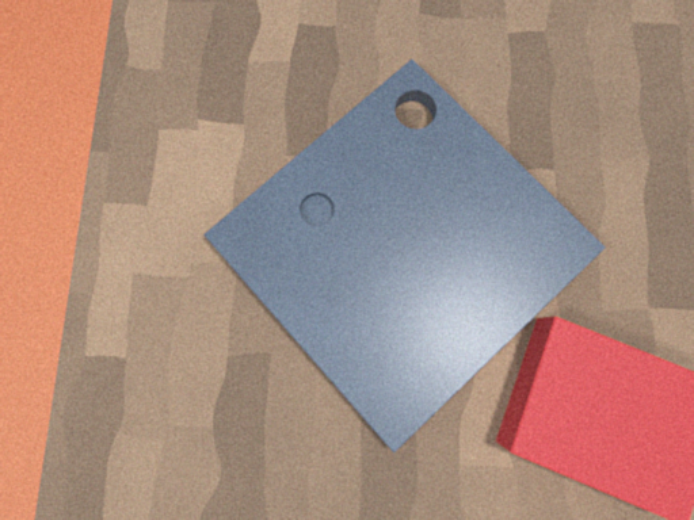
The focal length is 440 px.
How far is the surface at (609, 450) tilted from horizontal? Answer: approx. 0°
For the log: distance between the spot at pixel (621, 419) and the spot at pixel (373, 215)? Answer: approx. 17.1 centimeters
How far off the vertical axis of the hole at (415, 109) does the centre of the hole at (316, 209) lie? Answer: approx. 8.8 centimeters
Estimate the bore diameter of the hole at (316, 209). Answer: approx. 2.1 centimeters
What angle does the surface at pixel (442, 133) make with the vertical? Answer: approx. 90°
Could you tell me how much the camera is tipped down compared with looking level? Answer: approx. 80°
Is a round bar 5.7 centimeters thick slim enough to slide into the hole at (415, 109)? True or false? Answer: false
